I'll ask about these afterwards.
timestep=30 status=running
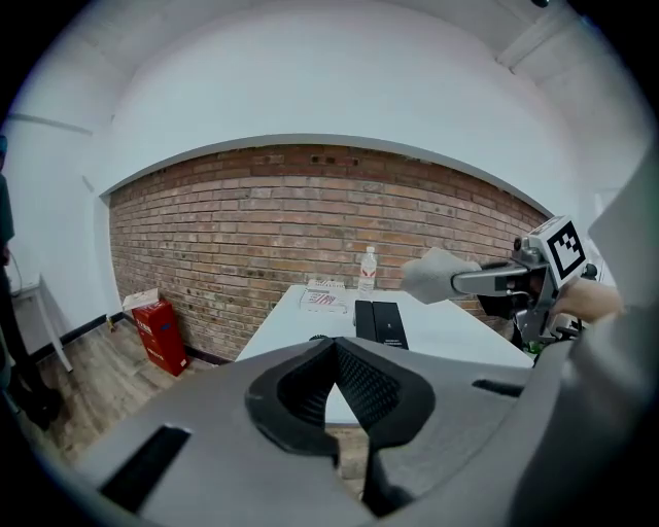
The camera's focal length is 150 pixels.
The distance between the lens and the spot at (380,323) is 14.0 inches.
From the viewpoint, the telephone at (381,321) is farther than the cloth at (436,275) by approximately 6.1 inches.
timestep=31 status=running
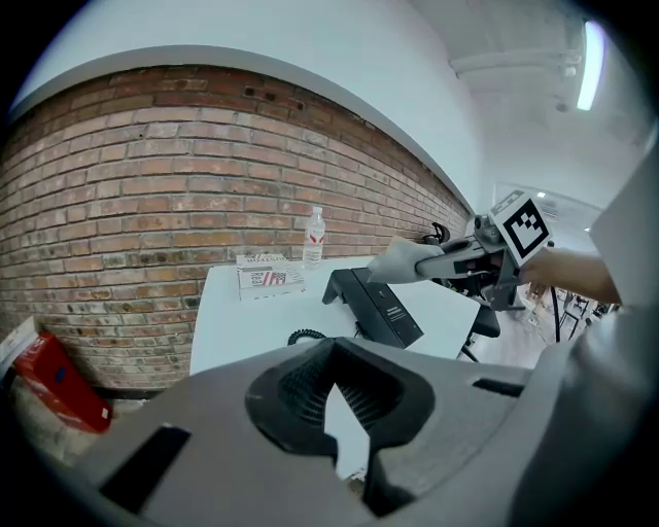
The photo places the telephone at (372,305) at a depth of 10.9 inches.
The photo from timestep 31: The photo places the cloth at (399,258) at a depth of 9.5 inches.
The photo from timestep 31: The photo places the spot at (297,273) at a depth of 17.3 inches.
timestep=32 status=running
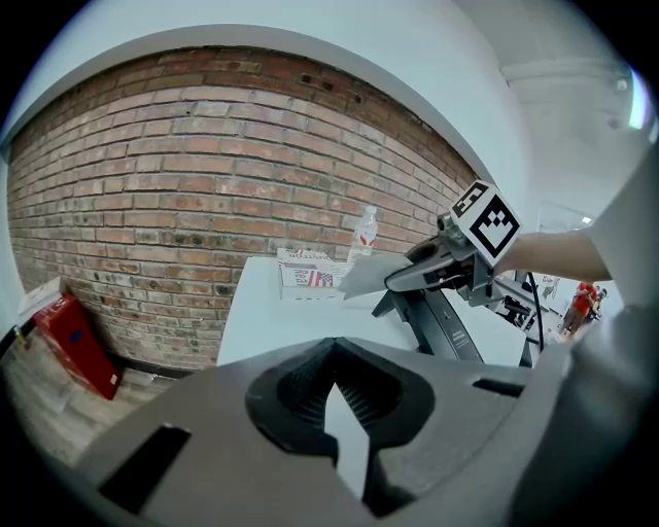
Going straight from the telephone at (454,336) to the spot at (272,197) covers 22.1 inches.
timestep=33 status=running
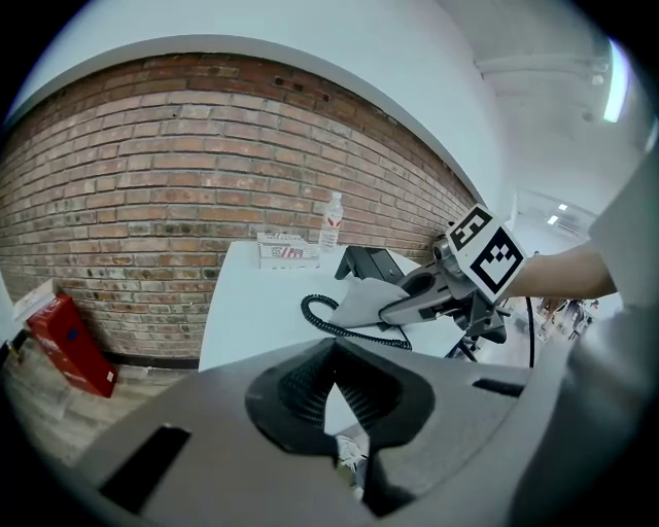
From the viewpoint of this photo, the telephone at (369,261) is 12.8 inches away.
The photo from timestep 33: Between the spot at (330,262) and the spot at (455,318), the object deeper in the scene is the spot at (330,262).
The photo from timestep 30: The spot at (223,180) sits 27.3 inches from the camera.
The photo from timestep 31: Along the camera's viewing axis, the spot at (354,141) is 24.3 inches out.
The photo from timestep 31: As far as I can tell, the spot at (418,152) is 29.7 inches from the camera.
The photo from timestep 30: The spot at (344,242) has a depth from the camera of 29.3 inches.
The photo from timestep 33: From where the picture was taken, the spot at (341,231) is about 28.9 inches away.
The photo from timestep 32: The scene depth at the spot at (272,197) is 17.7 inches.
